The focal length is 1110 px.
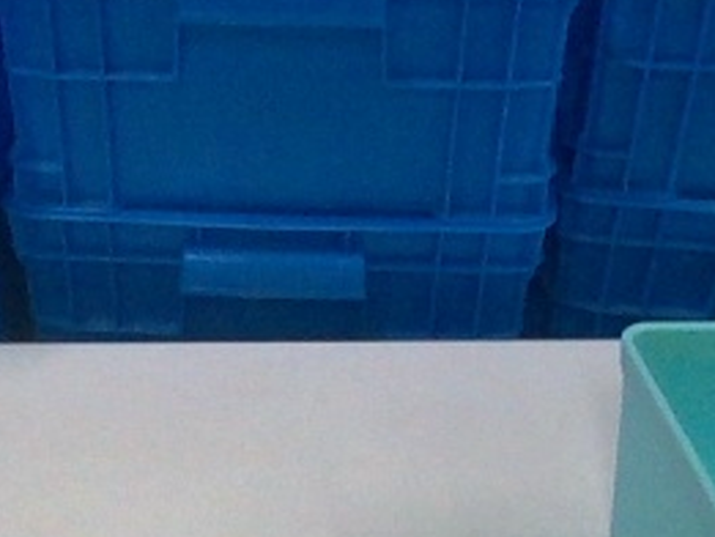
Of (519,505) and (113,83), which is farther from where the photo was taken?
(113,83)

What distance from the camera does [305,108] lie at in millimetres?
592

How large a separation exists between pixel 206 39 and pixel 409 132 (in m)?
0.118

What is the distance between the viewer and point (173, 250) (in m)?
0.625

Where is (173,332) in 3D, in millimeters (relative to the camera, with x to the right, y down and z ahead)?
(-110, 39, 655)

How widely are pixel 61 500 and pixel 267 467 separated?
9.4 cm

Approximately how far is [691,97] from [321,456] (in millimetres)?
298

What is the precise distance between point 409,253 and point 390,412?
116 mm

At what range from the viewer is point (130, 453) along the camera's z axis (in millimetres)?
512

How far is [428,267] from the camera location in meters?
0.636

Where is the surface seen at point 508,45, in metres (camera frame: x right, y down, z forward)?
(0.076, -0.114, 0.581)

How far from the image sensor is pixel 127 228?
0.620m

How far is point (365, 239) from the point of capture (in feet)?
2.054

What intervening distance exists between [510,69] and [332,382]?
0.612ft

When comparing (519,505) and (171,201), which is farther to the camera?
(171,201)

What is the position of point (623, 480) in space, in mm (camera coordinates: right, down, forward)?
(102, 83, 435)

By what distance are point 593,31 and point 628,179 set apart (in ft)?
0.292

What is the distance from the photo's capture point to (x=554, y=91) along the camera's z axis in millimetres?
599

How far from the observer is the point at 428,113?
597 millimetres

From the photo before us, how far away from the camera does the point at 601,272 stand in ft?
2.253

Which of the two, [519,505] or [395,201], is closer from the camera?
[519,505]
